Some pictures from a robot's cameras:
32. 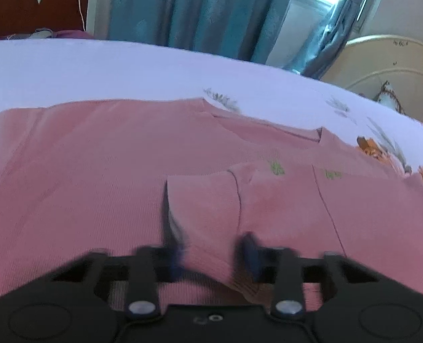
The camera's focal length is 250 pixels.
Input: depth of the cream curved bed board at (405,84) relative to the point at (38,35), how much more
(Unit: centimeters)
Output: Approximately 25.0 cm.
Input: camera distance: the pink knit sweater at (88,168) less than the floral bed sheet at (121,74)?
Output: Yes.
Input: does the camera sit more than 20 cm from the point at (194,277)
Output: No.
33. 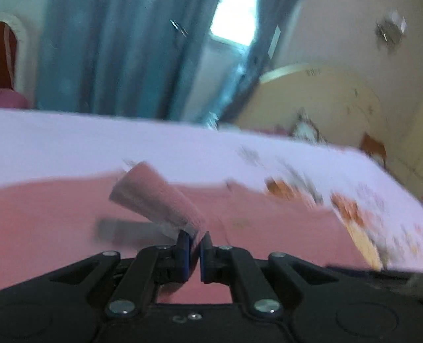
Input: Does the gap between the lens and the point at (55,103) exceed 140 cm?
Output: No.
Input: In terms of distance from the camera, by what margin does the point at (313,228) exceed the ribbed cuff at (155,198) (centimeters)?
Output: Approximately 19.3 cm.
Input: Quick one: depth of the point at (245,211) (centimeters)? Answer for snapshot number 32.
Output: Approximately 17.2 cm.
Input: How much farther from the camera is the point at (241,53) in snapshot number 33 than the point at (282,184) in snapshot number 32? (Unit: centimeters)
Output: 108.8 cm.
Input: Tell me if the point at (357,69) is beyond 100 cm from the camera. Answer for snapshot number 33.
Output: Yes.
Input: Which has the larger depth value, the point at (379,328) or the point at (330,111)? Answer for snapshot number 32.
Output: The point at (330,111).
